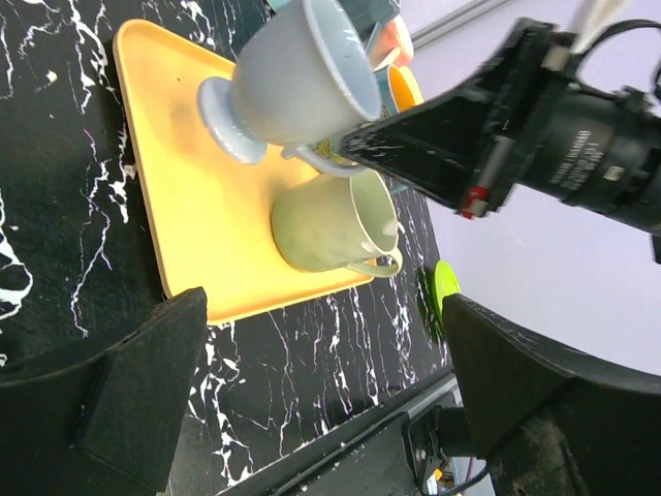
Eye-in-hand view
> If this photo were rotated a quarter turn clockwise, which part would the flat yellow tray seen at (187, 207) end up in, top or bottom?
Top.
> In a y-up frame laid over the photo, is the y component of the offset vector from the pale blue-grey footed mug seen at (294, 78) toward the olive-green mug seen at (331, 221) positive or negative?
Negative.
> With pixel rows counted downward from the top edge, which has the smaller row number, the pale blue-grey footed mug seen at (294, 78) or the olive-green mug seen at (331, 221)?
The pale blue-grey footed mug.
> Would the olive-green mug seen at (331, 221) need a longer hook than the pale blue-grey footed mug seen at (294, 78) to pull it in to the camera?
Yes.
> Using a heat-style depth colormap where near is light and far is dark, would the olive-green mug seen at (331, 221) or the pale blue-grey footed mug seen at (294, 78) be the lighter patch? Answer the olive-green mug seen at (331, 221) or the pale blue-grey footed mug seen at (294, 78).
The pale blue-grey footed mug.
